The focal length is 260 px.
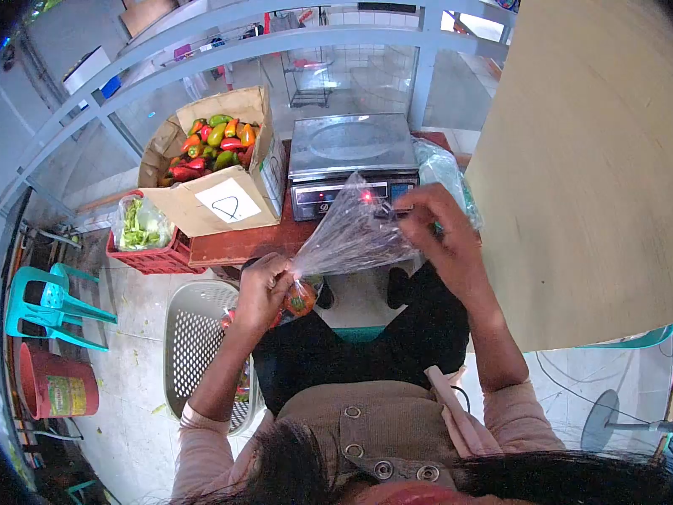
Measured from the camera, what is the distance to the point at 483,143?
21.90 inches

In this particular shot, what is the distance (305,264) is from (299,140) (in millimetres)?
443

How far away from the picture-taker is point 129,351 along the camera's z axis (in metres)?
0.987

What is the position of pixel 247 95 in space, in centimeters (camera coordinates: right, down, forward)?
(-26.1, -45.3, 61.8)

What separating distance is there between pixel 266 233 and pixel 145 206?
1.831ft

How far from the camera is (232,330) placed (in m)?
0.325

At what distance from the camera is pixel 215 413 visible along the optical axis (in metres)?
0.292

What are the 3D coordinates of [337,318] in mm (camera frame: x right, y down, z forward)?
(4, 267, 1026)

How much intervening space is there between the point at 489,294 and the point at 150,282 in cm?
149.3

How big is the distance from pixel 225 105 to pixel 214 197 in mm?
342

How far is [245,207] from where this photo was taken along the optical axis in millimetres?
598

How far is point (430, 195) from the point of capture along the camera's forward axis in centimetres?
23.9

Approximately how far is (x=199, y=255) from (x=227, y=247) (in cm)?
9.8

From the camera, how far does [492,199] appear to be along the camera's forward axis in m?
0.563

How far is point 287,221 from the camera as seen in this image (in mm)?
717

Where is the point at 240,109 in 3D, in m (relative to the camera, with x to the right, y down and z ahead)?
(-0.294, -0.432, 0.660)

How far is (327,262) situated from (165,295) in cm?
116.0

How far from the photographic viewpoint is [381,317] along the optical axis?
3.195 ft
